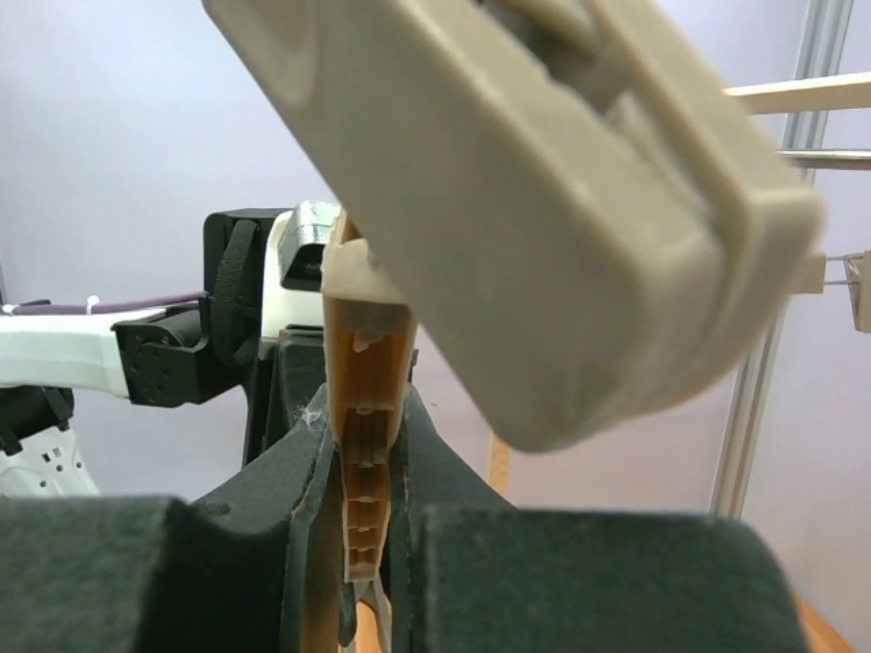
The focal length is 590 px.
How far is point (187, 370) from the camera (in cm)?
35.5
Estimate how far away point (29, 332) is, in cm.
43.3
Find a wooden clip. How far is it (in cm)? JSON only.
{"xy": [370, 325], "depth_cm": 8.7}
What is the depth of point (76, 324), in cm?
41.0
